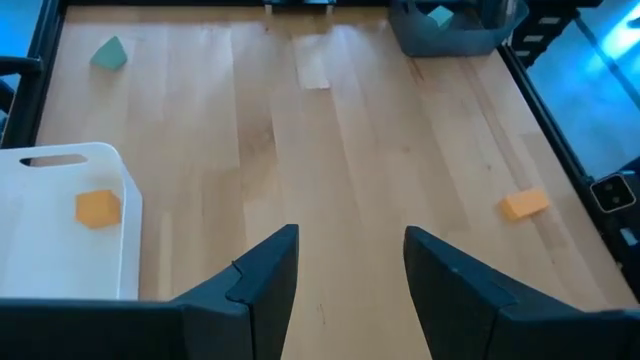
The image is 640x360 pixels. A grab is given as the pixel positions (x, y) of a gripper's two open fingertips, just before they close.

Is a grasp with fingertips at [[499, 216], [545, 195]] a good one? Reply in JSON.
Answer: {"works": true}

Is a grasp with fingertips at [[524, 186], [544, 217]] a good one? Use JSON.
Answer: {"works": true}

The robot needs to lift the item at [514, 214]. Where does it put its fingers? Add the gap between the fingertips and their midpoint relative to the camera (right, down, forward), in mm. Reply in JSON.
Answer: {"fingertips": [[513, 188], [535, 223]], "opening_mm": 54, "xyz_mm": [277, 30, 443]}

